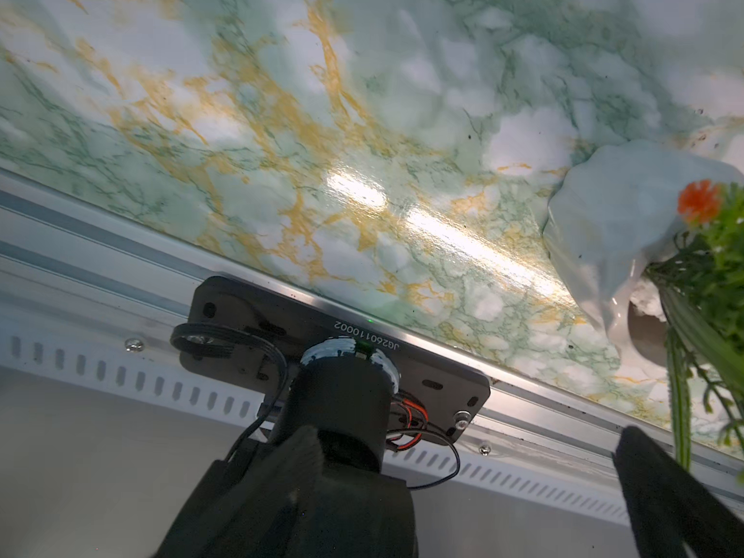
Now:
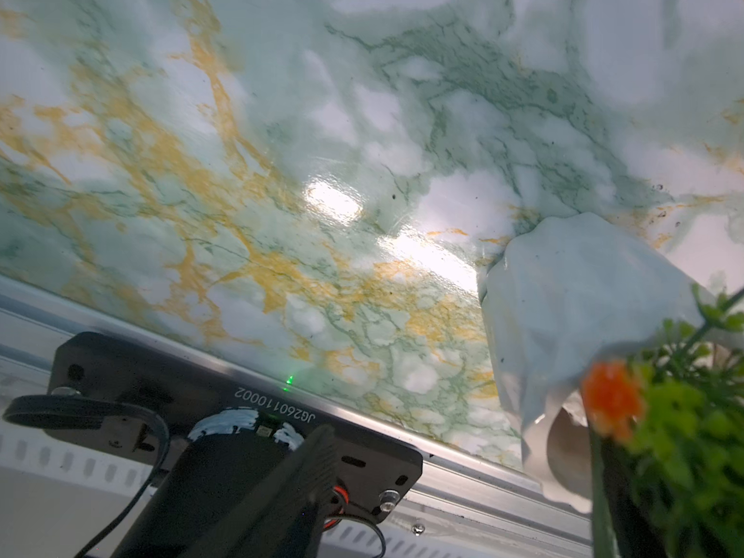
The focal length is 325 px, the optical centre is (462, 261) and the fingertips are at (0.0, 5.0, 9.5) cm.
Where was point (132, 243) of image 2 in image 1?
[254, 193]
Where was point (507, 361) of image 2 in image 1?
[585, 256]
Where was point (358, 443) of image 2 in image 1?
[436, 367]
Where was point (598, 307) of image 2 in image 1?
[666, 193]
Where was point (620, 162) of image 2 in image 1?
[665, 90]
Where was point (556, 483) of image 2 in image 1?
[634, 351]
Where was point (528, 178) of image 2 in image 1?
[584, 112]
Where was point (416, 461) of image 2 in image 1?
[484, 383]
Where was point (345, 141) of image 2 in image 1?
[430, 89]
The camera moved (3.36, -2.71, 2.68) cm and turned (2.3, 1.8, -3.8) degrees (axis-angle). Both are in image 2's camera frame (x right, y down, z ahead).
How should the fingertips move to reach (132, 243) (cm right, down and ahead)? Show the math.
In image 1: (254, 193)
Lens distortion: small
Corrected for the turn = (254, 193) rotated by (-2.3, -1.8, 3.8) degrees = (246, 191)
Disparity in x = 246 - 132 = 114 px
Pixels from centre = 246 - 462 = -216 px
Depth = (focal length * move right - pixels from centre * move ahead) / disparity = (325 * 3.36 - (-216) * 2.68) / 114 = (1092 - (-578.88)) / 114 = 1670.88 / 114 = 14.7 cm
Right of the camera = (x - centre x) * depth / focal length = (132 - 462) * 14.7 / 325 = -14.9 cm
Down from the camera = (y - centre y) * depth / focal length = (243 - 261) * 14.7 / 325 = -0.8 cm
From the fingertips = (right, down, depth) - fingertips = (-14.9, -0.8, 14.7) - (0.0, 5.0, 9.5) = (-14.9, -5.8, 5.2) cm
Between the fingers? no
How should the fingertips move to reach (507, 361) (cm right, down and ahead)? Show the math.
In image 1: (585, 256)
Lens distortion: small, but non-square pixels can throw off triangulation
Depth by eye ~ 11.7 cm
Right of the camera ~ 1.6 cm
Down from the camera ~ 3.4 cm
From the fingertips = (right, down, depth) - fingertips = (1.6, 3.4, 11.7) - (0.0, 5.0, 9.5) = (1.6, -1.6, 2.2) cm
Between the fingers? no
